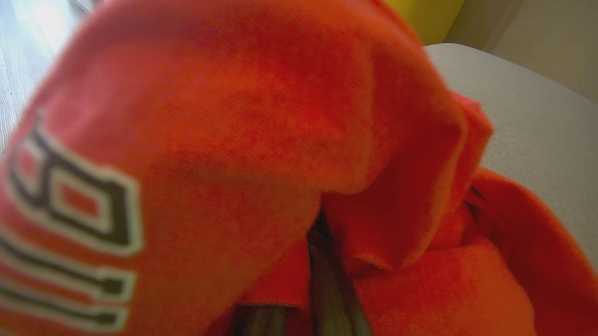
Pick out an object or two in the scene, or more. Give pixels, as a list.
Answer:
- seat (537,117)
- clothing (256,117)

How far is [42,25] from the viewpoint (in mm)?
1226

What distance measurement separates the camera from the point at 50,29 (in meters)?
1.204
